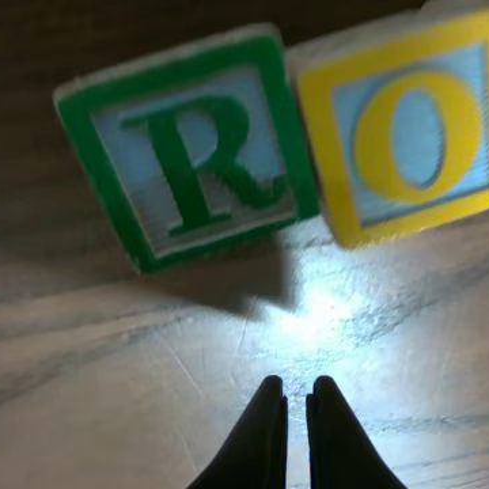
In reality, the wooden block near (184, 124) is 1 in wide.
